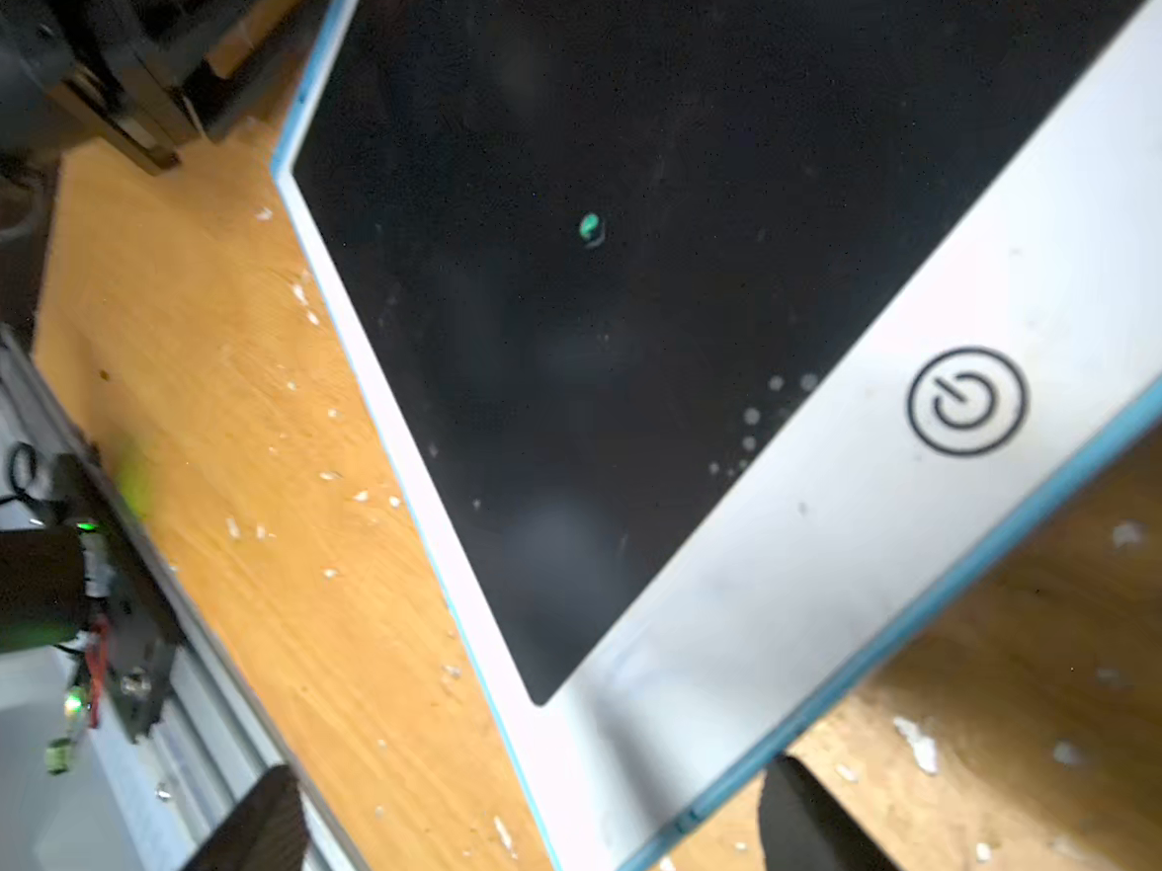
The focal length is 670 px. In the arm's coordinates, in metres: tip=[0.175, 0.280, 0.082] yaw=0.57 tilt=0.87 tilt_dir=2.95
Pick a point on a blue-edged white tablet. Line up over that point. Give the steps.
Blue-edged white tablet: pixel (808, 166)
Spot straight below the gripper: (602, 749)
Offset right in the image ≈ 0.038 m
Offset up in the image ≈ 0.084 m
Image right, in the arm's axes = (cos(yaw), sin(yaw)) = (cos(0.57), sin(0.57)) = (0.842, 0.540)
Image up, in the arm's axes = (-sin(yaw), cos(yaw)) = (-0.540, 0.842)
Move = offset right × image right + offset up × image up = 0.038 × (0.842, 0.540) + 0.084 × (-0.540, 0.842) = (-0.013, 0.091) m
Target = tip + move = (0.175, 0.280) + (-0.013, 0.091) = (0.162, 0.371) m
Distance to move = √((-0.013)² + 0.091²) = 0.092 m
Already lined up (within 0.02 m)? 0.092 ≥ 0.02, so no
